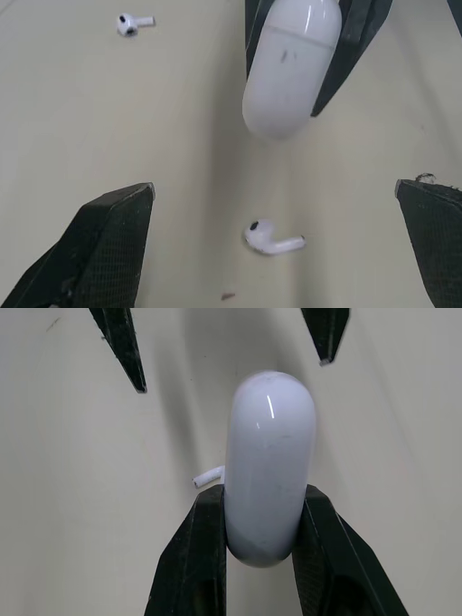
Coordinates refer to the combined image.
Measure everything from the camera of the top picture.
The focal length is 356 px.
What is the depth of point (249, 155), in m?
0.22
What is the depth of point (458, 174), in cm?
21.4
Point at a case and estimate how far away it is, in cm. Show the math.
Location: (291, 55)
Endpoints: (256, 50), (324, 74)
Size in the image = sqrt((324 - 256)^2 + (74 - 50)^2) = 72 px
Physical size: about 1.9 cm
Depth = focal length * physical size / size in the image = 356 * 1.9 / 72 = 9.4 cm
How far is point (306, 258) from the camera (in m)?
0.18
